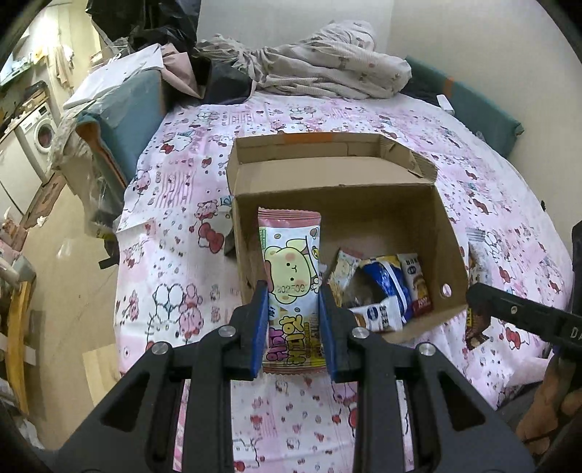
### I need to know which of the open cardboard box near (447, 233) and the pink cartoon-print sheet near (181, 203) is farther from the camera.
The pink cartoon-print sheet.

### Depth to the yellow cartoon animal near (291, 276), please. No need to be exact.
115 mm.

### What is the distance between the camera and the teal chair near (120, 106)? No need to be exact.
320 mm.

